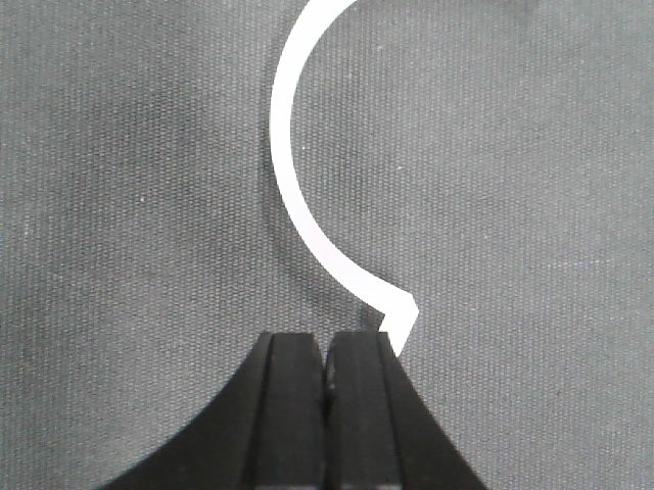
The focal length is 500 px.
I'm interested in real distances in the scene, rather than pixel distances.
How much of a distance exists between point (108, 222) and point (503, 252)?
0.529ft

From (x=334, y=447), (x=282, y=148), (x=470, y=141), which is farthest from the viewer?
(x=470, y=141)

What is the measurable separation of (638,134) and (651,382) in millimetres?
107

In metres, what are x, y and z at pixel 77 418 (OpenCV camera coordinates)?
(-0.092, 0.075, 0.197)

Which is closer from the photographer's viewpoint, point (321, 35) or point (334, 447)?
point (334, 447)

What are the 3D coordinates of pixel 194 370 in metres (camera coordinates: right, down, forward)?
(-0.047, 0.057, 0.199)

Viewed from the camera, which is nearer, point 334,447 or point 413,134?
point 334,447

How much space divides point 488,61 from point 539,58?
22mm

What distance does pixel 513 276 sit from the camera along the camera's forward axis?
0.214 meters

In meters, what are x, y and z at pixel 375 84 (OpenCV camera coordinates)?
(0.025, -0.058, 0.211)

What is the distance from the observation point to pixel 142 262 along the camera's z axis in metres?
0.199

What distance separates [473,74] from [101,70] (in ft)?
0.494

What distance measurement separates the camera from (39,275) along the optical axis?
0.646ft

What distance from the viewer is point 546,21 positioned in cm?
21.7

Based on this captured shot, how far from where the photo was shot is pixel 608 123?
8.61 inches

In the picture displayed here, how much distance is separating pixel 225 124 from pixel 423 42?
9.0 centimetres

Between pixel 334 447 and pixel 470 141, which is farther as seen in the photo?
pixel 470 141

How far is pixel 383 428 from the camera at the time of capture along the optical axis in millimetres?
78

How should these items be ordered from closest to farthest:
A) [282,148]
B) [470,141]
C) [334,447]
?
[334,447]
[282,148]
[470,141]

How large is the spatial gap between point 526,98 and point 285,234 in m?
0.118

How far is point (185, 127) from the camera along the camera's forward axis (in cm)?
20.0

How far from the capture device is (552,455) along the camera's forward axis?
21.2cm

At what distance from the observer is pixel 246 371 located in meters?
0.094
